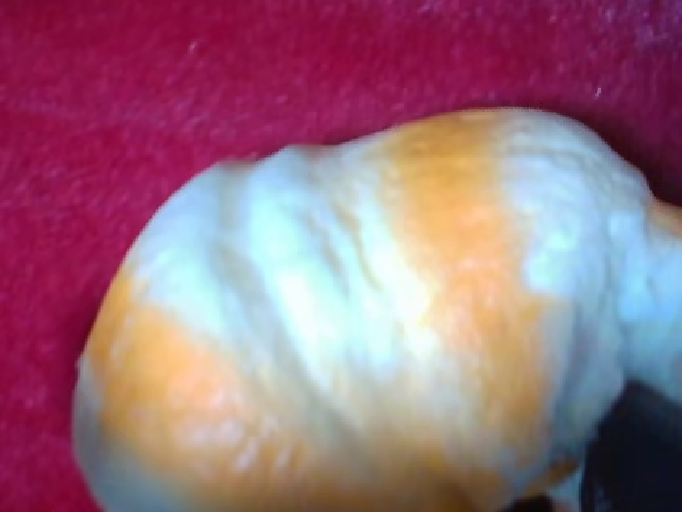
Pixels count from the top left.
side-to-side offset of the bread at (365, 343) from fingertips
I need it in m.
0.013 m to the right
